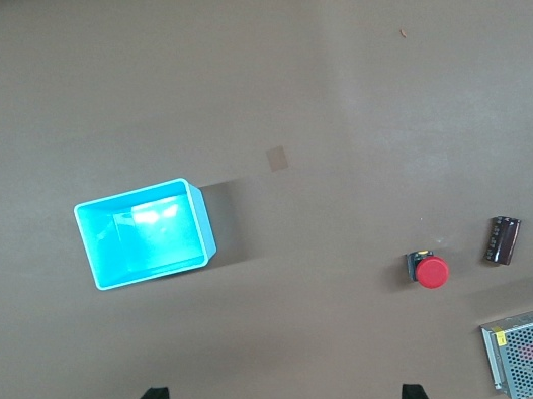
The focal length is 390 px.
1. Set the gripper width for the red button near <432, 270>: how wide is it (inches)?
about 1.5in
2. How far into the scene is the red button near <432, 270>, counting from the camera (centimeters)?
about 46.0cm
